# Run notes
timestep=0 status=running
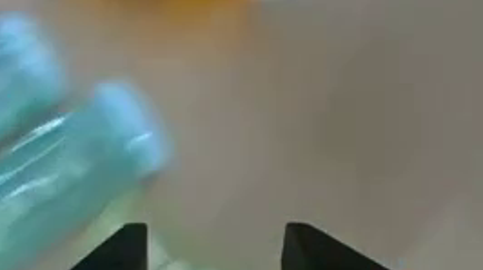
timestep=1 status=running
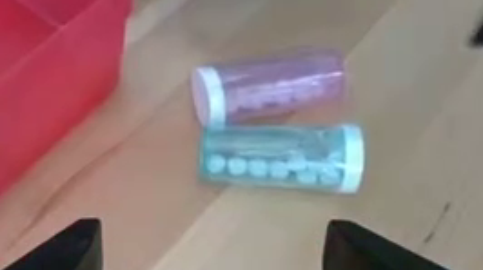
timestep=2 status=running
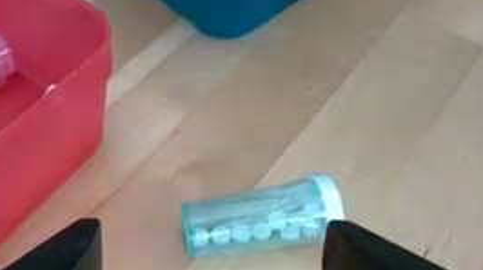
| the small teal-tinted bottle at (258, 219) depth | 24.3 cm |
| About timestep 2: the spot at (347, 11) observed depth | 35.0 cm |
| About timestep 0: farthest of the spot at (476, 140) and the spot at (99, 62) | The spot at (476, 140) |
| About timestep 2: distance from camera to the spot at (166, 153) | 27.7 cm |
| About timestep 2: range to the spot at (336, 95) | 31.0 cm |
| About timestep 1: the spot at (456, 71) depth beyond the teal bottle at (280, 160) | 6.1 cm |
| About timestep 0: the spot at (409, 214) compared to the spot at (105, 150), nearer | The spot at (105, 150) |
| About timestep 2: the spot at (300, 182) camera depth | 25.6 cm |
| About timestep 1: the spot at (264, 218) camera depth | 24.3 cm |
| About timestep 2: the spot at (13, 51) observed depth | 28.9 cm |
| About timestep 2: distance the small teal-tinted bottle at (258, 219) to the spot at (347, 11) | 15.9 cm |
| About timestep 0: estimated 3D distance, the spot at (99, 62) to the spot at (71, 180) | 4.5 cm |
